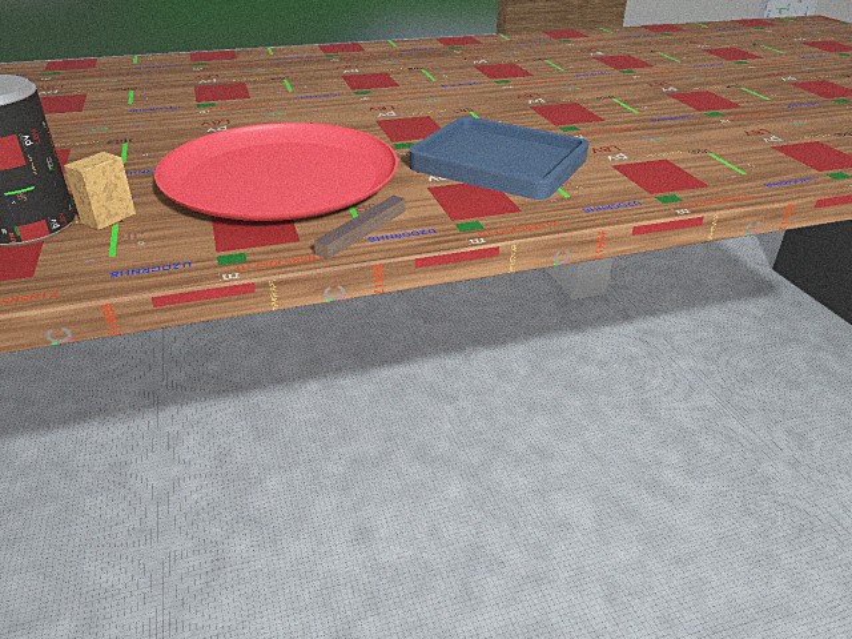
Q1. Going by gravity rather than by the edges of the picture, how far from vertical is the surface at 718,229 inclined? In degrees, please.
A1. 0

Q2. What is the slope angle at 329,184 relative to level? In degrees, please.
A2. 0

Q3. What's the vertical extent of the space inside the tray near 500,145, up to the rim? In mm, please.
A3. 11

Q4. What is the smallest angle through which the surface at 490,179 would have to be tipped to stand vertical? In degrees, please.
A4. 1

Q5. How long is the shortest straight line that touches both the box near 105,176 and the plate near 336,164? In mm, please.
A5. 23

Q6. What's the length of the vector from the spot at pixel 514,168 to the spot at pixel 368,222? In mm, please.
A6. 179

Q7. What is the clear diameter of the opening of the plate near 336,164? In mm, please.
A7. 209

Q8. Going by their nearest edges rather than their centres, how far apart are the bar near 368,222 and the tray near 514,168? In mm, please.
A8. 78

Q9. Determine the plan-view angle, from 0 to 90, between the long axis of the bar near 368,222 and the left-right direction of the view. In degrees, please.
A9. 56

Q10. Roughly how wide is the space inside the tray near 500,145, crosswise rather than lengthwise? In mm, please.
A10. 110

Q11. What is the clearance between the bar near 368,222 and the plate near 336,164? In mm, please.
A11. 11

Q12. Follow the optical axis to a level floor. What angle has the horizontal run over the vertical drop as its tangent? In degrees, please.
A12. 55

